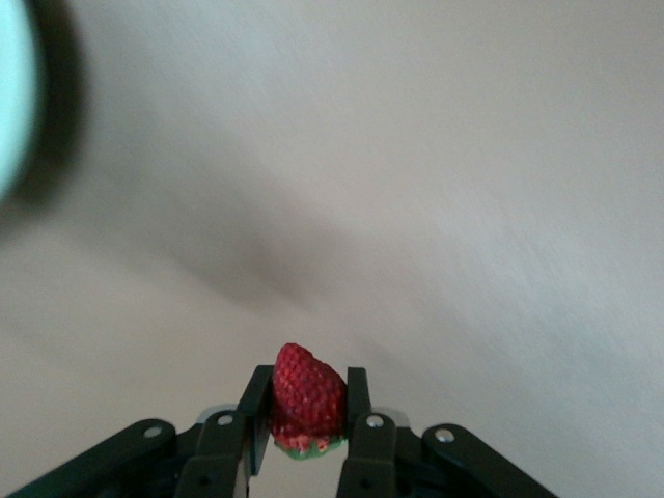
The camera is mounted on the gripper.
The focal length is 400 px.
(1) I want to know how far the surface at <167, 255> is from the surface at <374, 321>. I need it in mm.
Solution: 118 mm
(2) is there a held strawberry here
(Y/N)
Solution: Y
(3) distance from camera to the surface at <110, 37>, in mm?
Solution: 197 mm
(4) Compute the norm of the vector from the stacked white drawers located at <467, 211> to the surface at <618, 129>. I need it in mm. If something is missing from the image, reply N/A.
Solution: N/A
